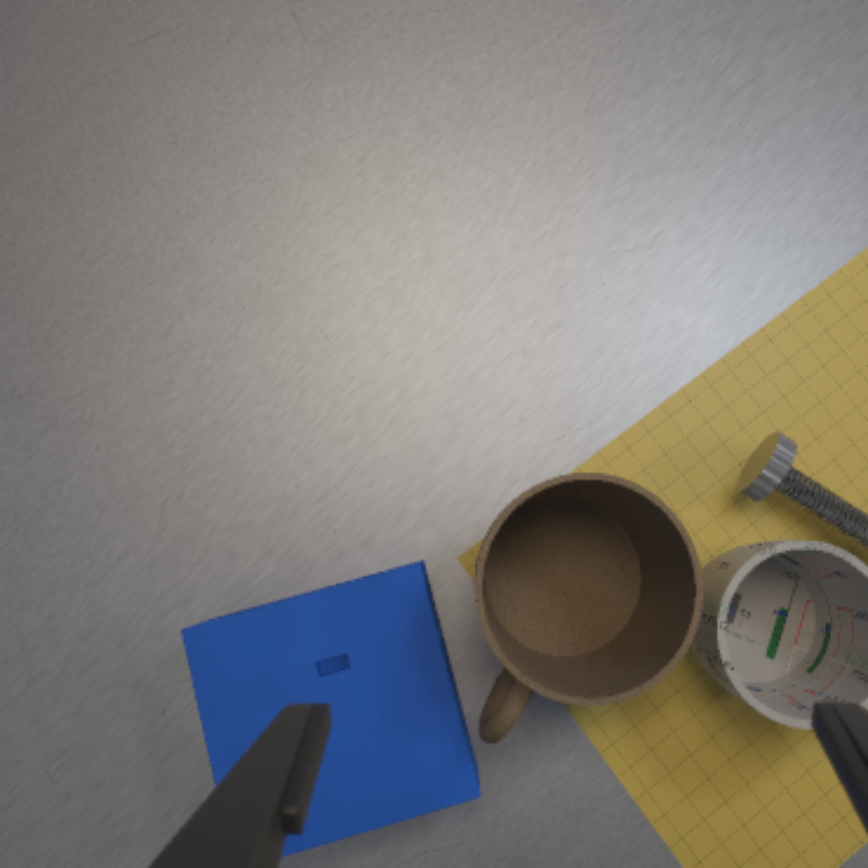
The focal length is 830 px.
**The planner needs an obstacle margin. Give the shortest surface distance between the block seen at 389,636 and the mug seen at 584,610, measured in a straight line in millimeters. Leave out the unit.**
7

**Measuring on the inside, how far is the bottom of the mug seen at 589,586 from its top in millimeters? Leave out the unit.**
85

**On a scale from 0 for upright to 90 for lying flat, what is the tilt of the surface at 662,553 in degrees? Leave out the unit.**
3

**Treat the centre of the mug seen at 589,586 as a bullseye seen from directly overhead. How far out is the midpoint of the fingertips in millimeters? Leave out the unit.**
41

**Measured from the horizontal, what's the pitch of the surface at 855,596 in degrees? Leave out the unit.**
89

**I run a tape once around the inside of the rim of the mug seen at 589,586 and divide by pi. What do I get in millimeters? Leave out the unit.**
92

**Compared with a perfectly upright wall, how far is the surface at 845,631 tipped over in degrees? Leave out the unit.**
4

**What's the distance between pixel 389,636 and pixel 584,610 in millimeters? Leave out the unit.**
109

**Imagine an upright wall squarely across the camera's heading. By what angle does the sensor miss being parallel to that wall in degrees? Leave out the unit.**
83

